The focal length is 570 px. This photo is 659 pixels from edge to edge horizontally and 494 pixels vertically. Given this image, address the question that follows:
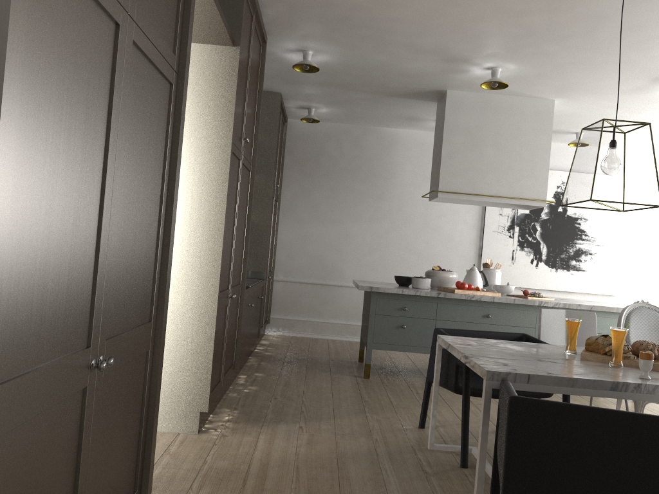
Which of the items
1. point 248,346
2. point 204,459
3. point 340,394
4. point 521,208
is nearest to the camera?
point 204,459

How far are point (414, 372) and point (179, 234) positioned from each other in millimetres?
2704

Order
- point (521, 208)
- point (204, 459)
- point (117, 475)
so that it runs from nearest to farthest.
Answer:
point (117, 475)
point (204, 459)
point (521, 208)

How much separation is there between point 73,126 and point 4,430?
0.58 m

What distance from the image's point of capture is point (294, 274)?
20.6ft

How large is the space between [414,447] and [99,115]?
90.9 inches

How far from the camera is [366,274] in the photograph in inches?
247

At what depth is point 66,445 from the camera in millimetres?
1249

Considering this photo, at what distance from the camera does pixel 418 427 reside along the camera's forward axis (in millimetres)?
3258

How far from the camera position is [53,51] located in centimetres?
104

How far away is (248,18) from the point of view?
3.21 metres

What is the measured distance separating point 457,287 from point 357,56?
1918 mm

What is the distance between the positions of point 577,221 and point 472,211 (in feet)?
3.81

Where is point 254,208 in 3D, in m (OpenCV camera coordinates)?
(-0.69, -0.35, 5.22)

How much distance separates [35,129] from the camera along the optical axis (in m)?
1.00

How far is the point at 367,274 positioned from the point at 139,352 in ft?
15.4

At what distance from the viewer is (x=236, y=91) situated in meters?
2.84

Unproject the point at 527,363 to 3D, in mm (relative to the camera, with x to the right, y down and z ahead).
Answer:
(791, 467, 2281)

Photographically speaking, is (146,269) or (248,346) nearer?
(146,269)

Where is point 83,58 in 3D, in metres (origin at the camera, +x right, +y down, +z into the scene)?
(-0.50, -0.39, 1.17)

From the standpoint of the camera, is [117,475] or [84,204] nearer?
[84,204]

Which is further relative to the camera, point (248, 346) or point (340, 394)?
point (248, 346)

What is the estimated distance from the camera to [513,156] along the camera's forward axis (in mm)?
4721
